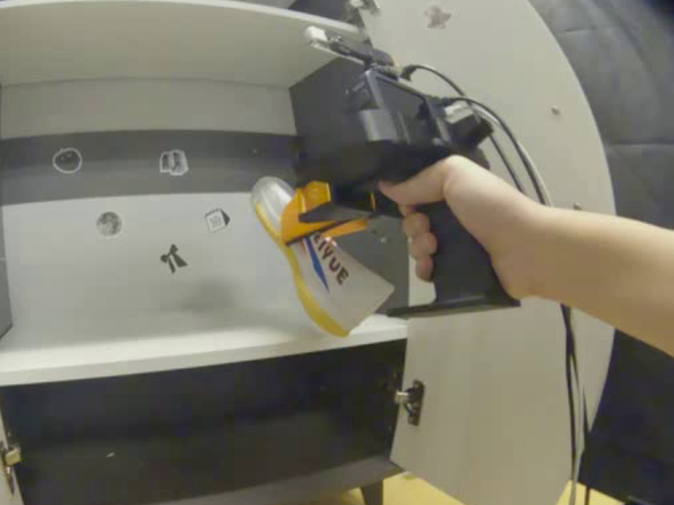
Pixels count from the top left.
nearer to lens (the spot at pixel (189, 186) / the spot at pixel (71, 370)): the spot at pixel (71, 370)
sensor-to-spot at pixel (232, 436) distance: 56.0 centimetres
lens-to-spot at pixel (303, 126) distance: 74.4 centimetres
